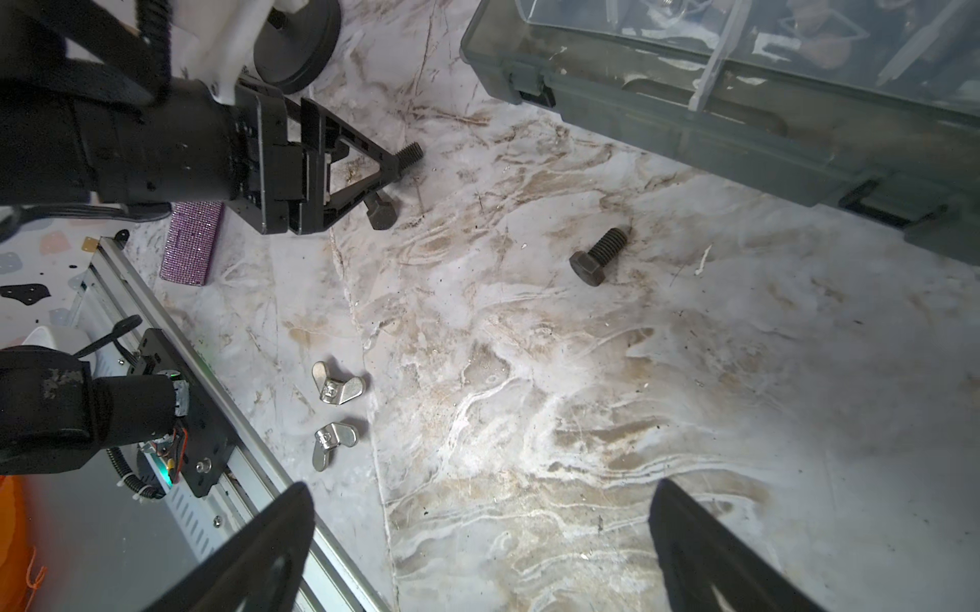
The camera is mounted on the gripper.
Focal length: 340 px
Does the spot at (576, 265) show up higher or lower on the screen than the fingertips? higher
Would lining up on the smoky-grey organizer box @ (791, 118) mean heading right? yep
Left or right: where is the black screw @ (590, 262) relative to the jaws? right
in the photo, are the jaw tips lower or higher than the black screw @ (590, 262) lower
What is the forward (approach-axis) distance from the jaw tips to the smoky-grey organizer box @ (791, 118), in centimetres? 15.4 cm
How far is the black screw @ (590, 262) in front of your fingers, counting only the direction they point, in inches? 5.2 in
